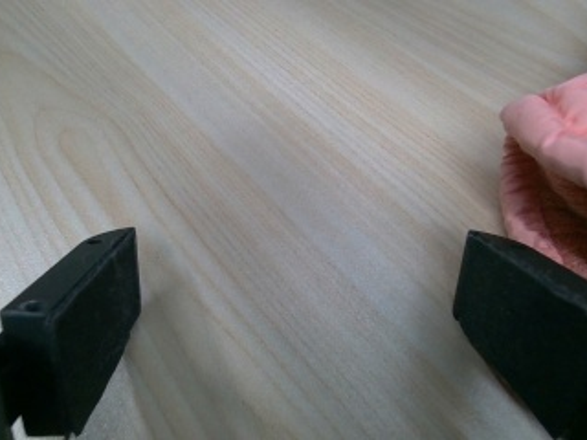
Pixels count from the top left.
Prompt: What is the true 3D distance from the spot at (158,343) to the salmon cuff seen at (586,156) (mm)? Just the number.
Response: 103

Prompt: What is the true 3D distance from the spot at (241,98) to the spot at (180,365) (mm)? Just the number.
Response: 89

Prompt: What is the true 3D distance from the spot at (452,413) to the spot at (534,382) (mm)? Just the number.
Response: 28

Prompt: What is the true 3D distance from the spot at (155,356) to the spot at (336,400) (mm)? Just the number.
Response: 45

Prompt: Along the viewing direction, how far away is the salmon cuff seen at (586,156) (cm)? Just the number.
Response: 8.7

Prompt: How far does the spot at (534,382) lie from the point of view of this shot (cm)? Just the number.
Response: 7.2

